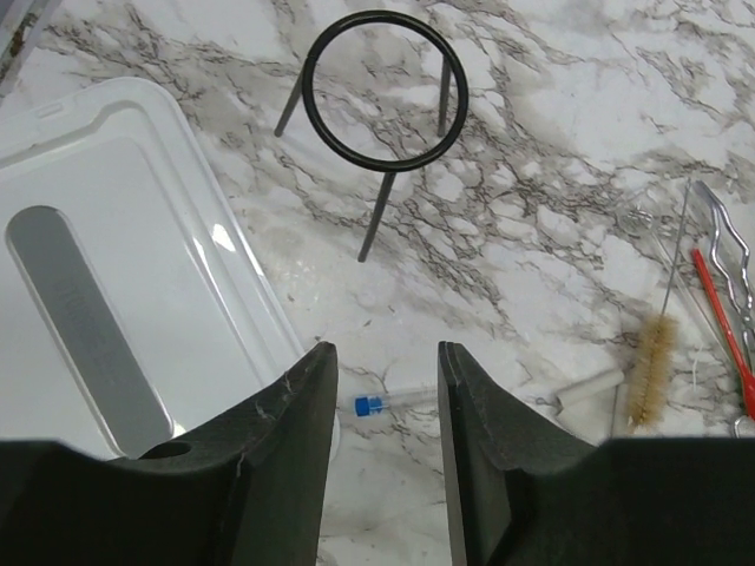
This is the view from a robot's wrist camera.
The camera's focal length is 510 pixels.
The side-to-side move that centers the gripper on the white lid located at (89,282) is 19.4 centimeters left.
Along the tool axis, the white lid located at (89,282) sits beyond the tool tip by 12.5 centimeters.
